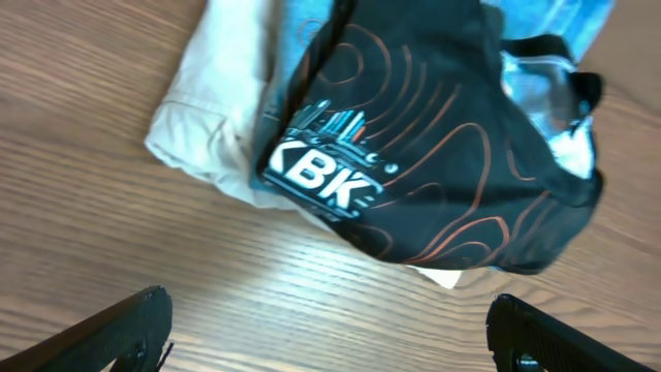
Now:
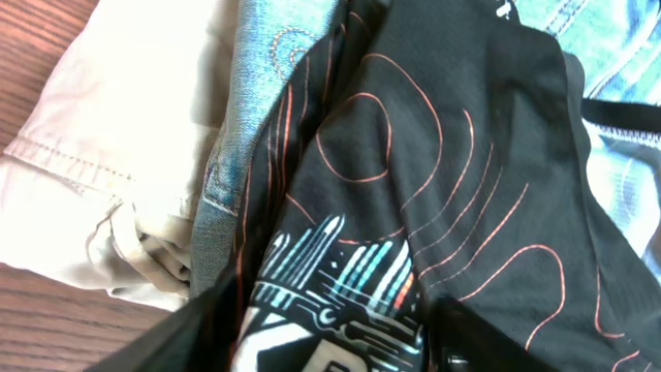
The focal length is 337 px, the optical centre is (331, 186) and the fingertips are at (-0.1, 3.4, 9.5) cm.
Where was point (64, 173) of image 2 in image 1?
[197, 105]
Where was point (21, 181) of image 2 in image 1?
[176, 111]
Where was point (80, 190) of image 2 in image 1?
[205, 113]
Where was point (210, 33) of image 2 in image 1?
[264, 28]
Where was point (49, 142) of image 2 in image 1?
[188, 91]
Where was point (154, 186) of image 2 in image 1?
[241, 110]
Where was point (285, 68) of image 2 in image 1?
[306, 42]
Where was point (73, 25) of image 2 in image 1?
[183, 32]
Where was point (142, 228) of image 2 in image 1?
[236, 133]
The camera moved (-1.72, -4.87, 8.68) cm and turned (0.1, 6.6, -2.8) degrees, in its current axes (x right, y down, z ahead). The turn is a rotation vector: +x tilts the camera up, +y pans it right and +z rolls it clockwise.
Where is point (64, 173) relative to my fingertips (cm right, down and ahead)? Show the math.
Same point in image 1: (197, 105)
Lens distortion: small
Corrected for the turn = (197, 105) rotated by (-0.1, -6.6, 2.8) degrees = (154, 93)
Parallax in x = 154 − 64 = 90 px
Pixels from centre = 154 − 331 = -177 px
Depth = (focal length × move right − pixels from centre × move ahead) / parallax = (337 × (-1.72) − (-177) × 8.68) / 90 = (-579.64 − (-1536.36)) / 90 = 956.72 / 90 = 10.6 cm
Right of the camera = (x − centre x) × depth / focal length = (64 − 331) × 10.6 / 337 = -8.4 cm
Down from the camera = (y − centre y) × depth / focal length = (173 − 186) × 10.6 / 337 = -0.4 cm
Offset = (right, down, depth) − fingertips = (-8.4, -0.4, 10.6) − (-0.1, 3.4, 9.5) = (-8.3, -3.8, 1.1) cm
Between the fingers? no
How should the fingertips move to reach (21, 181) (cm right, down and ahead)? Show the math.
Same point in image 1: (176, 111)
Lens distortion: small
Corrected for the turn = (176, 111) rotated by (-0.1, -6.6, 2.8) degrees = (130, 98)
Parallax in x = 130 − 21 = 109 px
Pixels from centre = 130 − 331 = -201 px
Depth = (focal length × move right − pixels from centre × move ahead) / parallax = (337 × (-1.72) − (-201) × 8.68) / 109 = (-579.64 − (-1744.68)) / 109 = 1165.04 / 109 = 10.7 cm
Right of the camera ≈ -10.0 cm
Down from the camera ≈ -0.2 cm
Offset = (right, down, depth) − fingertips = (-10.0, -0.2, 10.7) − (-0.1, 3.4, 9.5) = (-9.9, -3.6, 1.2) cm
Between the fingers? no
